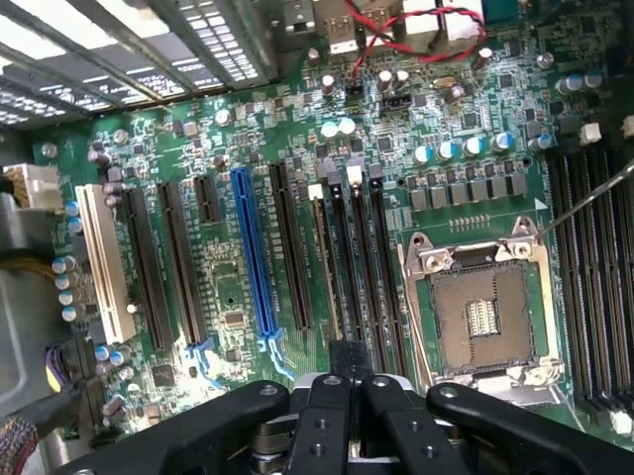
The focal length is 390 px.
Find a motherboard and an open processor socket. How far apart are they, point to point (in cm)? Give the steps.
Motherboard: at (228, 297), depth ~ 21.7 cm
Open processor socket: at (486, 318), depth ~ 20.9 cm
Gap in the image plane ~ 14.1 cm
Depth gap = 21.7 - 20.9 = 0.8 cm
Distance = sqrt(gap in the image plane**2 + depth gap**2) = sqrt(14.1**2 + 0.8**2) = 14.1 cm
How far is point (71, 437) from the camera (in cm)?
19.9
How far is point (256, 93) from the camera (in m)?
0.207
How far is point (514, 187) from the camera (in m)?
0.197
